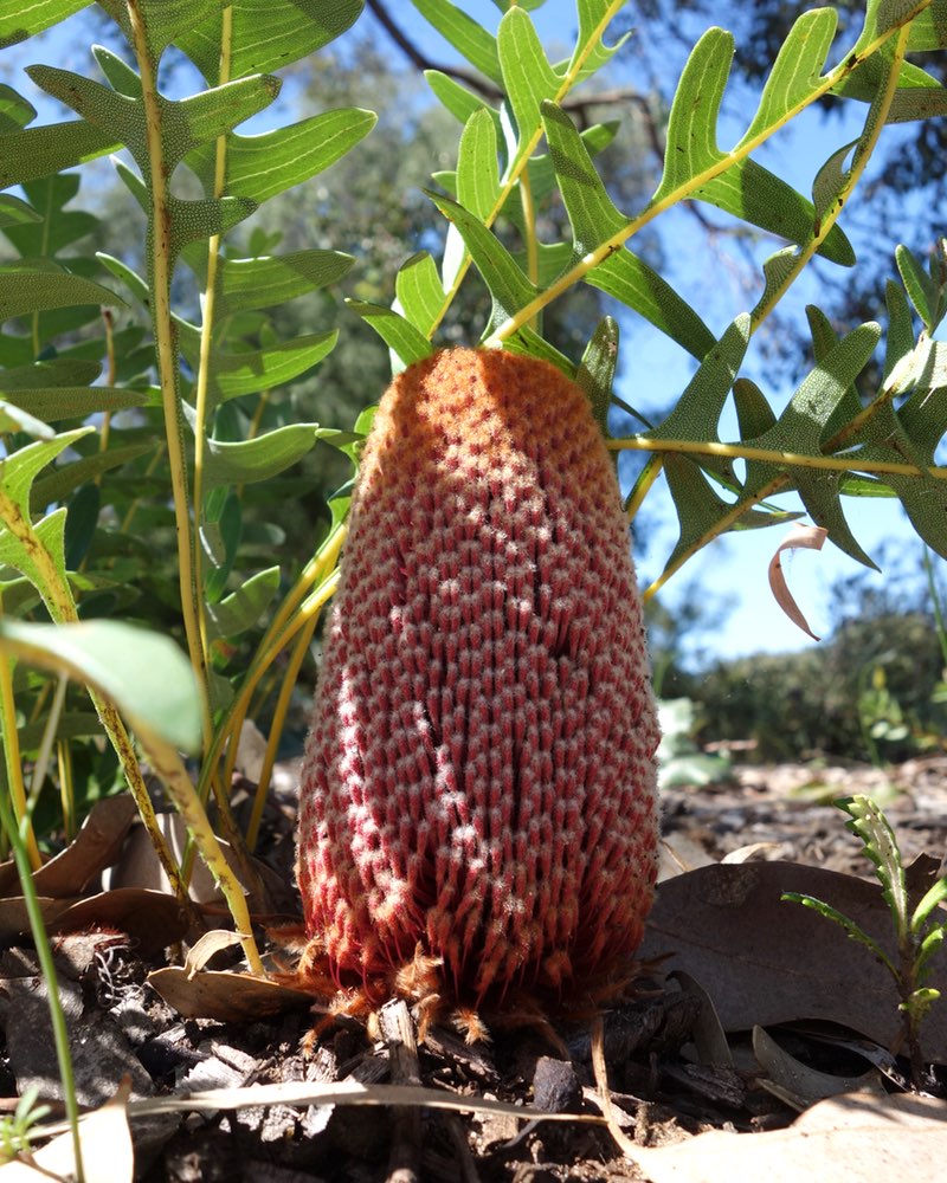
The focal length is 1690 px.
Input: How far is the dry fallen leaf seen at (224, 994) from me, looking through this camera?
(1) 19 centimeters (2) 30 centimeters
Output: (2)
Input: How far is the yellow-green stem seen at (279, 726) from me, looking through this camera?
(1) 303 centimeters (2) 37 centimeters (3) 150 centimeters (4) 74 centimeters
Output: (2)
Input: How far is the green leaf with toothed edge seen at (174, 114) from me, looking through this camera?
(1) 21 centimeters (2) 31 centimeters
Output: (2)
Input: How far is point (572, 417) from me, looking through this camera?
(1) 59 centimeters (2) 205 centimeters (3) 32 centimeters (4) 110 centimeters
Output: (3)
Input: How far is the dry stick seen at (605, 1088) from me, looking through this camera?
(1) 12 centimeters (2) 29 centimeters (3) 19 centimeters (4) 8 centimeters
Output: (2)
